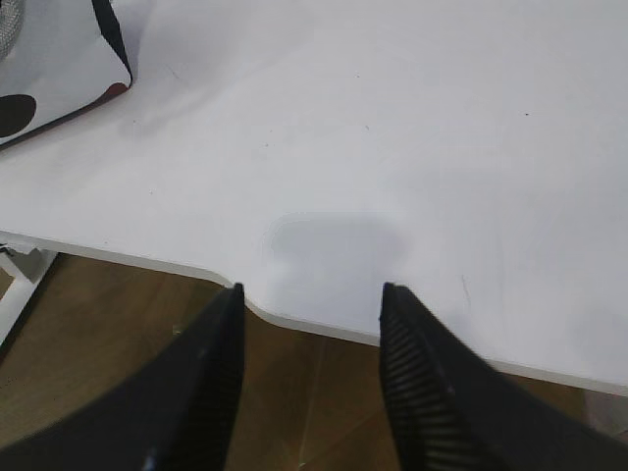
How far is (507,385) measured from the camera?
3.03 inches

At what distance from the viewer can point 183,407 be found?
0.070m

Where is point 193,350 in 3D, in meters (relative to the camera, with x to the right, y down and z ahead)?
(-0.022, 0.024, 0.087)

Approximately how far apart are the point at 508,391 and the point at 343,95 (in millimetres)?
423

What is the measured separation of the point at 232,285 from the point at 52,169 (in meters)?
0.190

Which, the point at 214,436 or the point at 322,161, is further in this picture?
the point at 322,161

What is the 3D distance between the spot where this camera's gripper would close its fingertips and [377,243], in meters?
0.257

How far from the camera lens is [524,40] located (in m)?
0.532

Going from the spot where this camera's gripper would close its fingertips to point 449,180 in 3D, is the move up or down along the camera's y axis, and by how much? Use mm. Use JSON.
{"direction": "up", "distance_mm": 57}

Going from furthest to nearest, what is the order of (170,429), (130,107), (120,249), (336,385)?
(336,385) → (130,107) → (120,249) → (170,429)

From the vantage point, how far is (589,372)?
0.321m

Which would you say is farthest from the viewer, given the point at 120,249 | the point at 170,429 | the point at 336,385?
the point at 336,385

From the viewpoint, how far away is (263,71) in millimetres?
490

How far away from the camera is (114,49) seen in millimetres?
441

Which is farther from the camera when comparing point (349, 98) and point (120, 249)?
point (349, 98)

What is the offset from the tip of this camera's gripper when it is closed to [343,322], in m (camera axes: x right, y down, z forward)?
(0.020, 0.048, 0.214)

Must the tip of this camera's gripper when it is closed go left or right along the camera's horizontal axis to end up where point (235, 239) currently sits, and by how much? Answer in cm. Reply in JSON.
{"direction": "left", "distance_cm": 6.2}

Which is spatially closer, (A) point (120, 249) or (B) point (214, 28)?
(A) point (120, 249)

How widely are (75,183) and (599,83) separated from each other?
1.659 ft

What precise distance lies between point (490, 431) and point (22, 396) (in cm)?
131.3

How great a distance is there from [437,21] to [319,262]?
0.345 metres

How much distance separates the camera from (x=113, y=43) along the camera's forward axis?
440mm

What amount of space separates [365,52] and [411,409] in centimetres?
47.1

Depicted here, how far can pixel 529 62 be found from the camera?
20.07 inches

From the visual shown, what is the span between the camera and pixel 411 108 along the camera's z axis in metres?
0.464

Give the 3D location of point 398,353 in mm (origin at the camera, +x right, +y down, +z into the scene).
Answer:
(17, 29, 101)

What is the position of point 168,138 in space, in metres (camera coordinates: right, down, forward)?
(-0.132, -0.070, 0.430)
